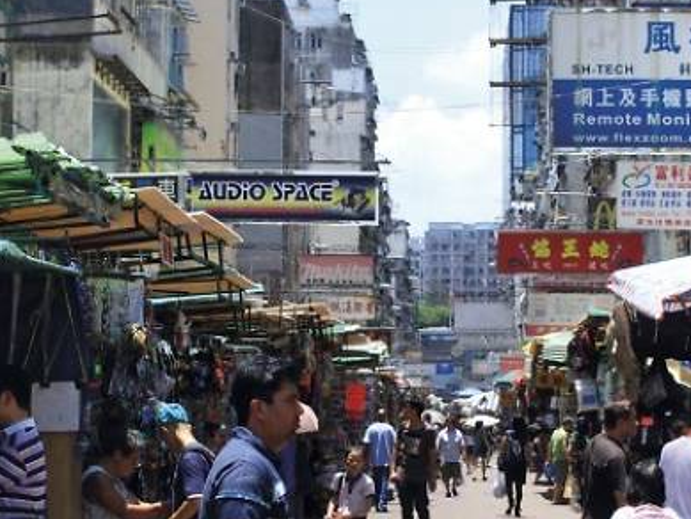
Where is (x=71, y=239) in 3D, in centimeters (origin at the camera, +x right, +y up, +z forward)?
(-179, 13, 1118)

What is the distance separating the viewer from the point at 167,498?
12.6 m

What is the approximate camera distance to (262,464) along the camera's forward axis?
226 inches

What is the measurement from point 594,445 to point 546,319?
27.6 m

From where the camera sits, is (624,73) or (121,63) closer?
(624,73)

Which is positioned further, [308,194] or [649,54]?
[308,194]

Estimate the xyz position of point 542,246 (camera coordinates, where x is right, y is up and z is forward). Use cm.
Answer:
(345, 23, 2938)

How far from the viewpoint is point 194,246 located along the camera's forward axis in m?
13.3

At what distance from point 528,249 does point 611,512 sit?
1783cm

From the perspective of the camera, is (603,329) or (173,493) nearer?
(173,493)

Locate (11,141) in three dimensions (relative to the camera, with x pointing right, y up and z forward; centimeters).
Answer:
(-180, 63, 923)

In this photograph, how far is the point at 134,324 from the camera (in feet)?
39.5

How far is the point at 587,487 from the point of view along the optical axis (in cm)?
1194

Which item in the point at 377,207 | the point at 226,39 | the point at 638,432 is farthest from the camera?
the point at 226,39

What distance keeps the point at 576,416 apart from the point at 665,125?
1326 centimetres

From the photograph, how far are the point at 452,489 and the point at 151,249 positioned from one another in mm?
25475

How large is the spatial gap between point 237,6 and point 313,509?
3779 centimetres

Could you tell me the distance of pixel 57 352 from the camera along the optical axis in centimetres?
946

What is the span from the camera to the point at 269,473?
18.9 feet

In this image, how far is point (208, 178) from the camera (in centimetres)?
2831

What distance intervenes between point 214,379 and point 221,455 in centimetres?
1139

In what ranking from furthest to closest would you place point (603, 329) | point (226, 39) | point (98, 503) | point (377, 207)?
point (226, 39), point (377, 207), point (603, 329), point (98, 503)

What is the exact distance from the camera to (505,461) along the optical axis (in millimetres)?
28464
